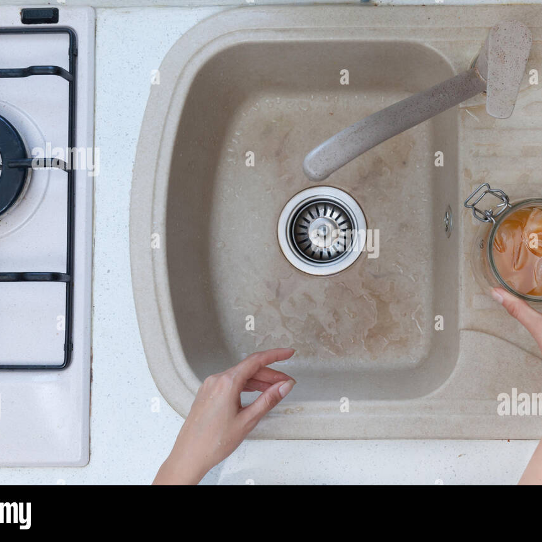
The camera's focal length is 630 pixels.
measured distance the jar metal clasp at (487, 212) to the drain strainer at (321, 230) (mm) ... 221
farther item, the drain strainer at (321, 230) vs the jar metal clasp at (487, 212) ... drain strainer
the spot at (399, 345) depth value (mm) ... 778
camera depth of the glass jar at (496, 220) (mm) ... 651
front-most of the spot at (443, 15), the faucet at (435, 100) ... faucet at (435, 100)
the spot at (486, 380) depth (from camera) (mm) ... 679
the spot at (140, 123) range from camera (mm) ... 700
